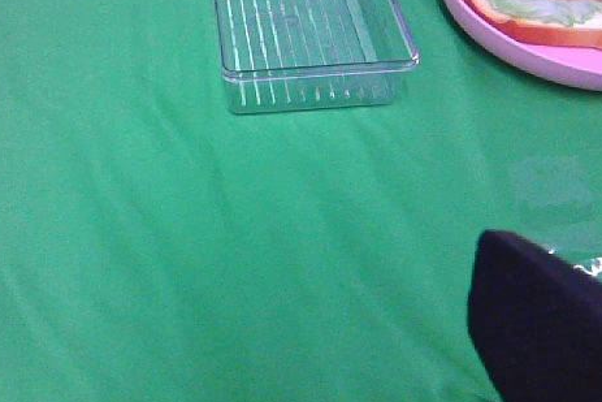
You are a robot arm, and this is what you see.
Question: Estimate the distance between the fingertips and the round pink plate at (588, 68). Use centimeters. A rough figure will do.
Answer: 43cm

